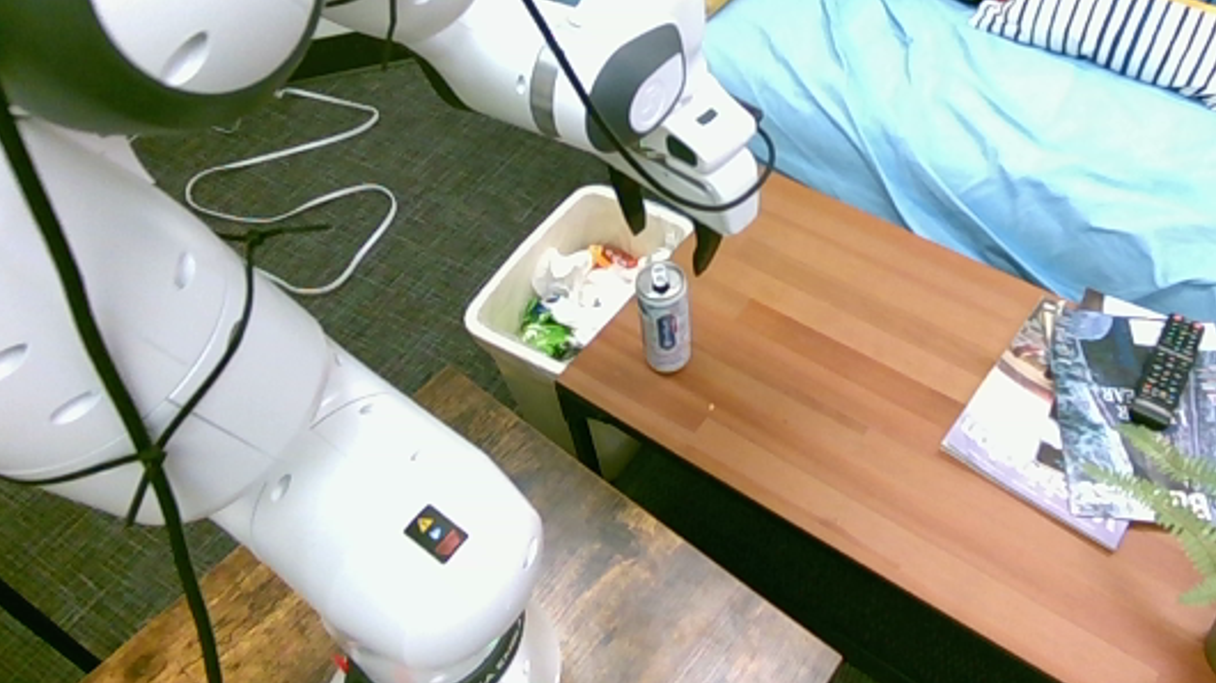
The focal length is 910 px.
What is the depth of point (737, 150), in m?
0.744
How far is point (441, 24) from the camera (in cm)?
42.8
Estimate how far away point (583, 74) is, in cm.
61.3
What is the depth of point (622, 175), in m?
0.878
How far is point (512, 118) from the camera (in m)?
0.659
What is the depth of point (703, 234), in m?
0.840
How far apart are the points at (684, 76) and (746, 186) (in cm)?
12.9
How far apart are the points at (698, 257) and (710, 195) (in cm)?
11.0
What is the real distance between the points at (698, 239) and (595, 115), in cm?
25.7
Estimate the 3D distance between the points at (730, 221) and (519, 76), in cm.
22.9
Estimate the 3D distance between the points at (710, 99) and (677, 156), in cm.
5.4
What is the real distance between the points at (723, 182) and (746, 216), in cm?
5.3
